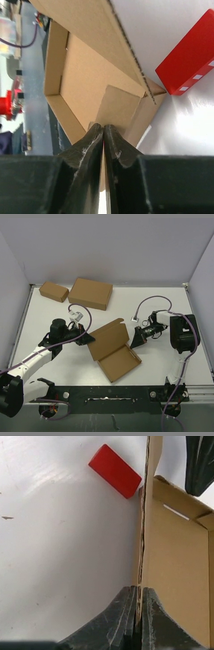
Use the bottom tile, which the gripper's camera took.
**Question:** narrower than 1.8 inches, the red block at (116, 470)? (Y/N)
**Answer:** Y.

**Question:** How far does the red block at (116, 470) lie from the point of view of this shot?
**Answer:** Approximately 13 inches.

